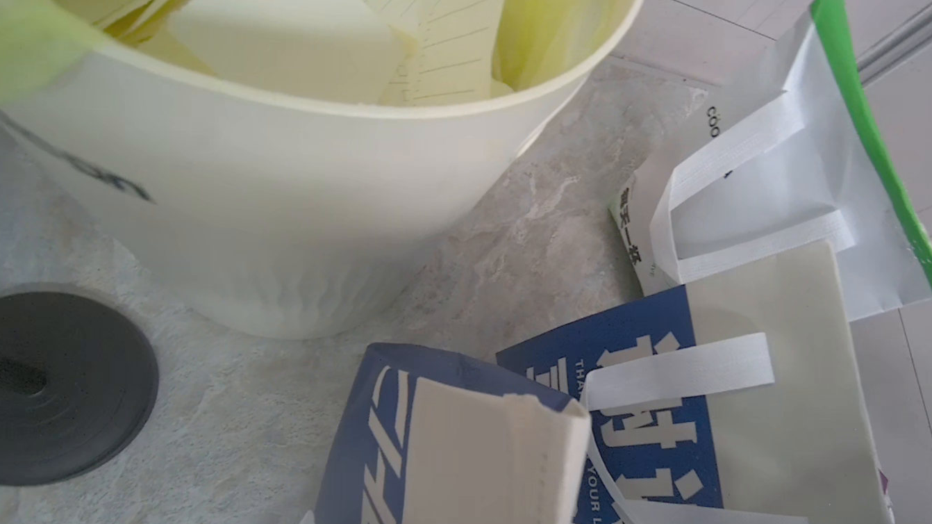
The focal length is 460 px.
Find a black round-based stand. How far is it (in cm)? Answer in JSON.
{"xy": [30, 390], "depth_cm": 26.9}
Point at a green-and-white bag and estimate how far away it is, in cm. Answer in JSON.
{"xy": [771, 174], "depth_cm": 34.2}
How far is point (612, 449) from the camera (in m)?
0.32
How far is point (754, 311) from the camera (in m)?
0.26
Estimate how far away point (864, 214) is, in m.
0.31
